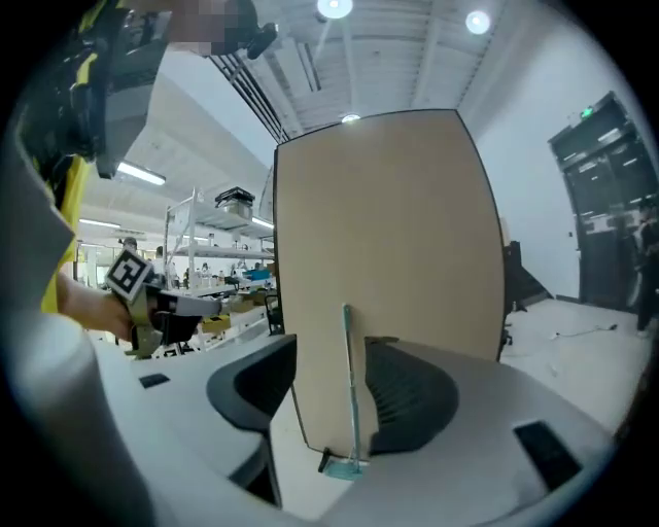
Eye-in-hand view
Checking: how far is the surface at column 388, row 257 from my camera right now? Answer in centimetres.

I'd say 50.8 centimetres.

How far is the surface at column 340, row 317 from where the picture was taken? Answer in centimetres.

About 56.3 centimetres from the camera.

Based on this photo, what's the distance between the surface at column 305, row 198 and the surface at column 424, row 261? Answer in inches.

Best guess: 20.3 inches.

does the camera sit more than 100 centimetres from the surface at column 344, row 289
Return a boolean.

false

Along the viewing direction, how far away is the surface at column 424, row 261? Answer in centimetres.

Around 46.5 centimetres.

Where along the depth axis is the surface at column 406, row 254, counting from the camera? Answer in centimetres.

Approximately 48.7 centimetres.

